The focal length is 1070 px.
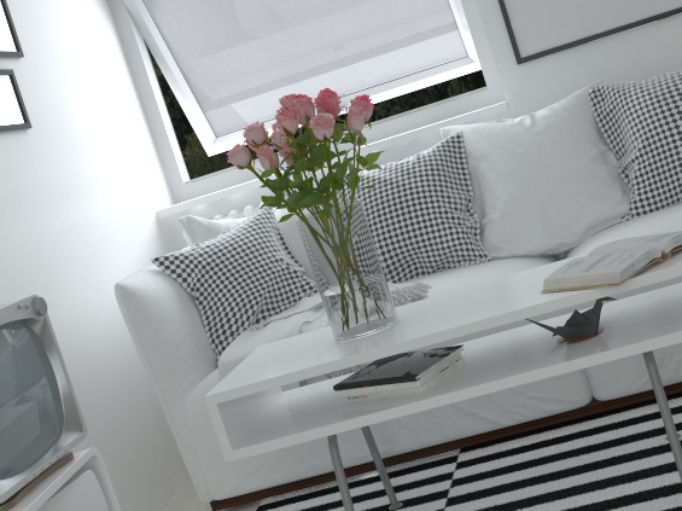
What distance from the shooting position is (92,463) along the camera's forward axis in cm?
254

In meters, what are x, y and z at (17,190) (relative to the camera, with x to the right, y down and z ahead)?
(-0.97, -0.20, 3.29)

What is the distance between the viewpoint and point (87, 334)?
136 inches

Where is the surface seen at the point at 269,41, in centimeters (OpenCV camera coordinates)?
(-30, -89, 444)

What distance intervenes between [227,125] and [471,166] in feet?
4.79

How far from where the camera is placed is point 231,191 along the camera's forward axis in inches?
163

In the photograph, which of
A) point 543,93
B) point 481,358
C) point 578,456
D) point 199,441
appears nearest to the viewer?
point 481,358

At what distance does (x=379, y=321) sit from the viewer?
254cm

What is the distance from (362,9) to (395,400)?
7.62 ft

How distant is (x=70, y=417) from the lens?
8.17 ft

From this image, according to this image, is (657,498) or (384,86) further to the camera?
(384,86)

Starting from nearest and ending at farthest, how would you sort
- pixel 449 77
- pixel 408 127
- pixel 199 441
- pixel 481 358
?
pixel 481 358
pixel 199 441
pixel 408 127
pixel 449 77

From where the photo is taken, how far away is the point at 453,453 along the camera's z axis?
3.15 m

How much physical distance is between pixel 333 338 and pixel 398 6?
2091mm

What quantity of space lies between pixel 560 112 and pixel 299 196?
4.42 feet

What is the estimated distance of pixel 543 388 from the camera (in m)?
3.01

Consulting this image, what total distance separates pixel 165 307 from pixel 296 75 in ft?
5.10

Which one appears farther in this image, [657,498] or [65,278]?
[65,278]

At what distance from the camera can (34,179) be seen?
3.40 m

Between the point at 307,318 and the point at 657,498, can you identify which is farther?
the point at 307,318

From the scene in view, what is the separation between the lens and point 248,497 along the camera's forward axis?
3275mm

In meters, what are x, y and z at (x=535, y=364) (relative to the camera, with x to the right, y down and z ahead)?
(0.43, 0.24, 2.35)

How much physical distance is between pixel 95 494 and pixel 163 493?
1.20 meters
